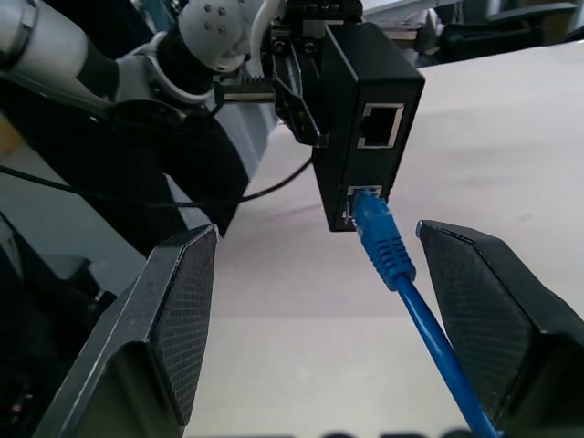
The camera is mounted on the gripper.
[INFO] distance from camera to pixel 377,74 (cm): 10.3
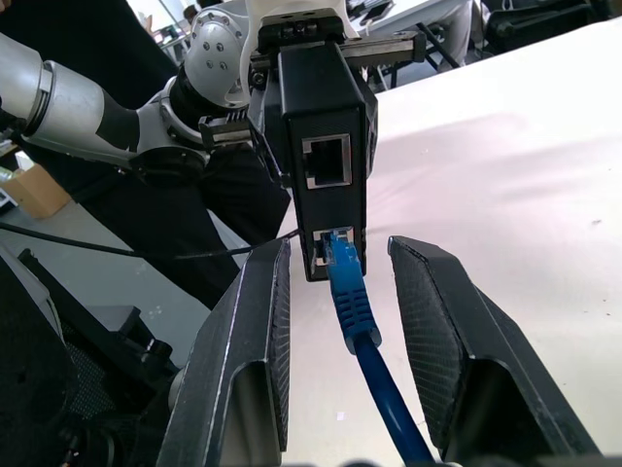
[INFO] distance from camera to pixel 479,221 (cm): 28.5
